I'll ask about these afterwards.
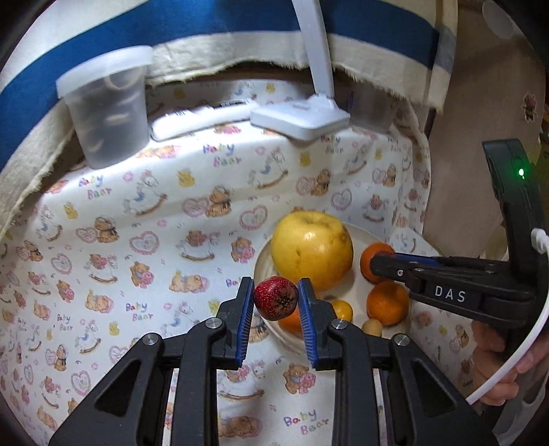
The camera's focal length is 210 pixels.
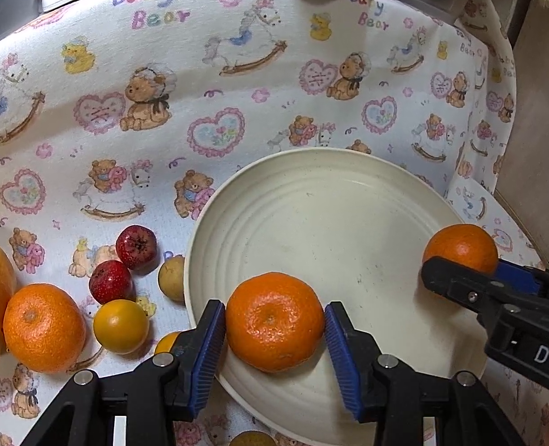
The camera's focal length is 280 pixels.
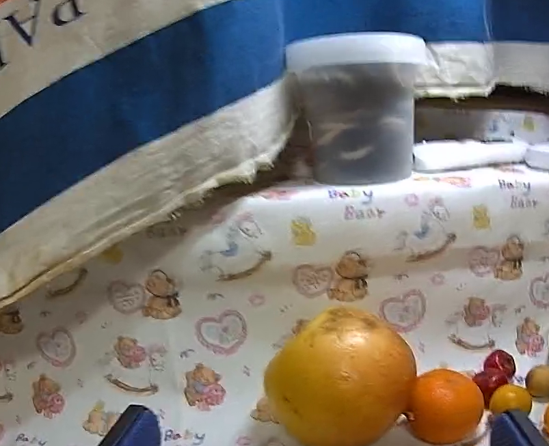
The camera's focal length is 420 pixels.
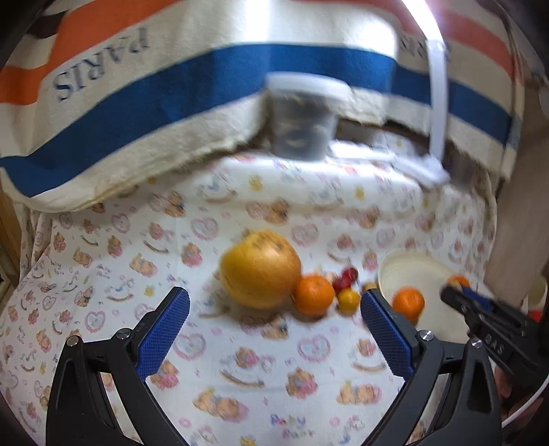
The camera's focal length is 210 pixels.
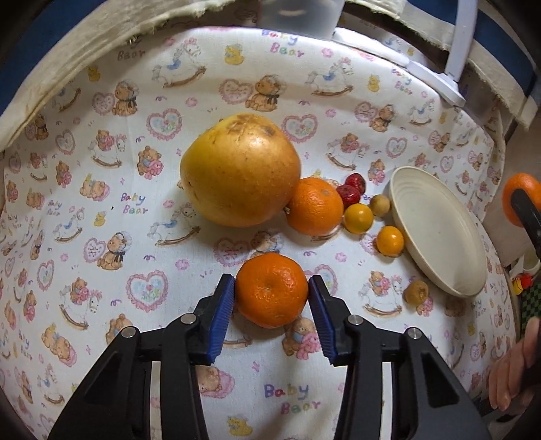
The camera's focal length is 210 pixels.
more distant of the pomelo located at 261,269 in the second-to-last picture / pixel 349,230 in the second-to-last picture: pixel 349,230 in the second-to-last picture
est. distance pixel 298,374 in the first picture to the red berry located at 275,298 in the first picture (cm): 12
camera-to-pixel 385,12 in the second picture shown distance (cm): 14
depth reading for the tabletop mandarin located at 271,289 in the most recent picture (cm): 11
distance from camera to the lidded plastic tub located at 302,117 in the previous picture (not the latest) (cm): 22
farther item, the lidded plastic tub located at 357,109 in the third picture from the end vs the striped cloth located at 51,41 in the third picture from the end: lidded plastic tub
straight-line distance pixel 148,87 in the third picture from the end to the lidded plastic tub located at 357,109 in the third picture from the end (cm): 14
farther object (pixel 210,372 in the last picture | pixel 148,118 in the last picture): pixel 148,118 in the last picture
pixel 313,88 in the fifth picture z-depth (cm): 15
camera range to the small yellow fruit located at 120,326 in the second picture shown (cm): 11
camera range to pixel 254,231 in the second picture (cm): 17
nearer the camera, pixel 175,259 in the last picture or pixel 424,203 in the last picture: pixel 175,259 in the last picture
